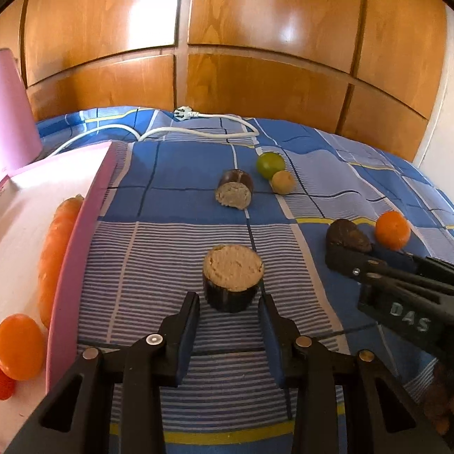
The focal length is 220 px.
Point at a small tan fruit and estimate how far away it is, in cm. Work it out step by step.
Location: (283, 182)
Edge pixels: (278, 171), (287, 194)
Size in pixels = √((287 − 278)² + (194 − 171)²) = 25 px
Real size ≈ 2.5 cm
Distance = focal length × real size ÷ size in pixels = 220 × 2.5 ÷ 25 = 22.0 cm
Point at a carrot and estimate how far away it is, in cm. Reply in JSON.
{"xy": [55, 251], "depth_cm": 10.1}
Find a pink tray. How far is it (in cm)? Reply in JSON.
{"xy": [80, 238], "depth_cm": 11.5}
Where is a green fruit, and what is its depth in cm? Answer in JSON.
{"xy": [270, 164], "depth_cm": 21.5}
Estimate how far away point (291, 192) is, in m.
0.217
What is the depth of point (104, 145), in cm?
19.5
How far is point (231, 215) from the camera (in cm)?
18.1
